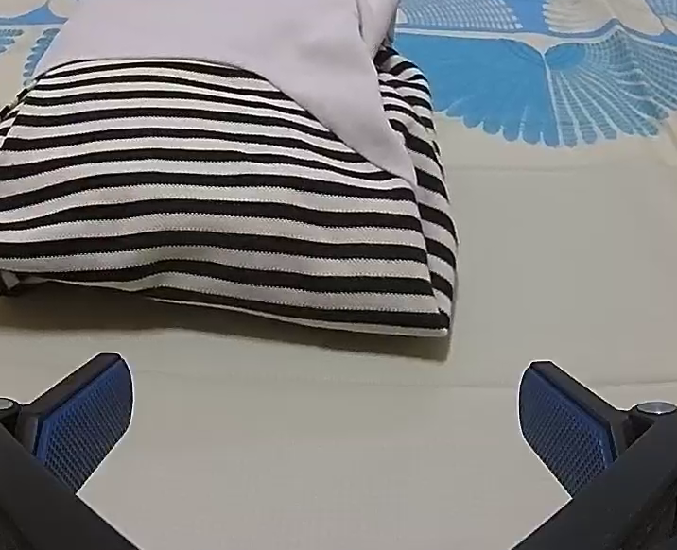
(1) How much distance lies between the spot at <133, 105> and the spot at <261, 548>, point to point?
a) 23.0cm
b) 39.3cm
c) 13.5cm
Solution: a
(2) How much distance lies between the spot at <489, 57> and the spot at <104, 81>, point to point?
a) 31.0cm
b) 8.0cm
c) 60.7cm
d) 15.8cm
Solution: a
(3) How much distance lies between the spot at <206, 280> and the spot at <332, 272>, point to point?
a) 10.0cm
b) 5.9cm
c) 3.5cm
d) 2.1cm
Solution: b
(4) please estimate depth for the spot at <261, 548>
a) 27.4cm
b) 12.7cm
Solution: a
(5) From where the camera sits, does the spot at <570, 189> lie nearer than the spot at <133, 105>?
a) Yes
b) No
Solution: b
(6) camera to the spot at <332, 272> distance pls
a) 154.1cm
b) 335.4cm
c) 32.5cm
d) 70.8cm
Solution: c
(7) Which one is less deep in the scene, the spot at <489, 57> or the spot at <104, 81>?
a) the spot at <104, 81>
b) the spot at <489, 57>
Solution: a
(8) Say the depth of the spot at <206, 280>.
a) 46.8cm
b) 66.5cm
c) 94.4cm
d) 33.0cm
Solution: d
